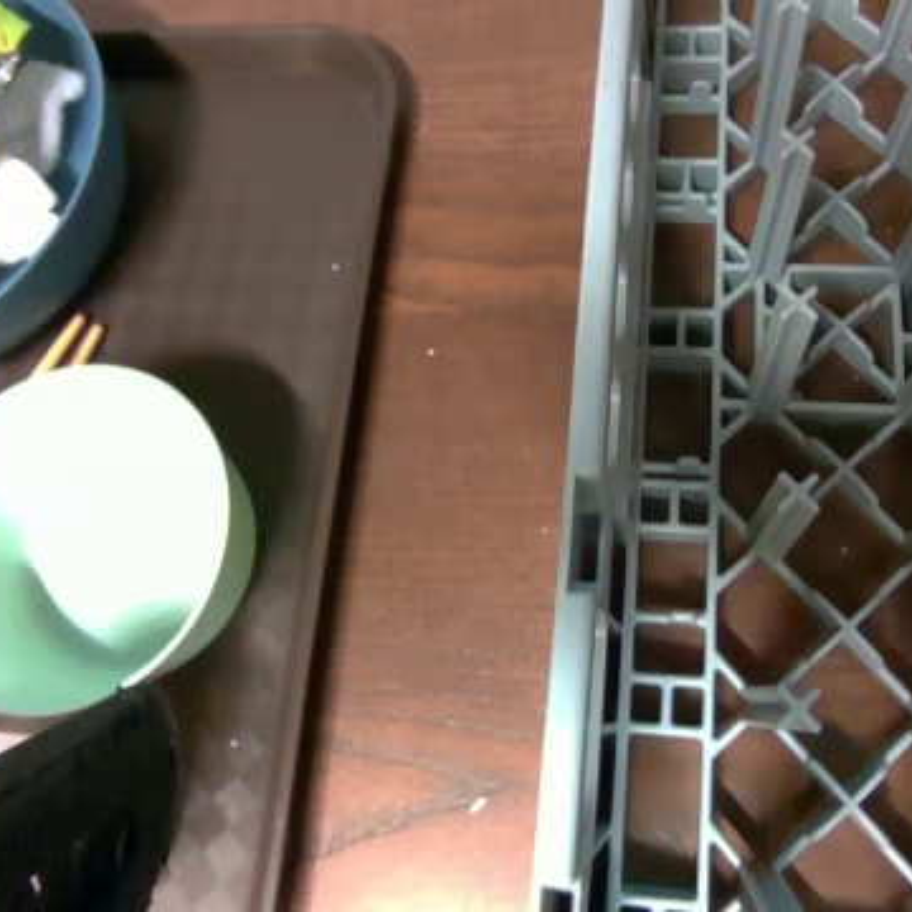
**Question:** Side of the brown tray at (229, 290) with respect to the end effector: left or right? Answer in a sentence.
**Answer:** Horizontally, the brown tray is offset from the gripper to the left.

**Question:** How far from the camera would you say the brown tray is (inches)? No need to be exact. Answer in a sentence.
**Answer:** The camera is separated from the brown tray by 14 inches.

